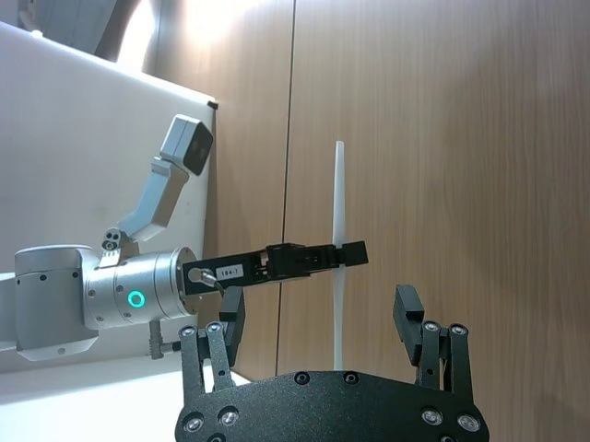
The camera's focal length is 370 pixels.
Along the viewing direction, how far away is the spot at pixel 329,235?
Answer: 64.5 centimeters.
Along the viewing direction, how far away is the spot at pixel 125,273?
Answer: 30.9 centimeters.
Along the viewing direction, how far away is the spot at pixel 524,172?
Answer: 40.7 centimeters.
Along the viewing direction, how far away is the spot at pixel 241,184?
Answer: 90.3 centimeters.
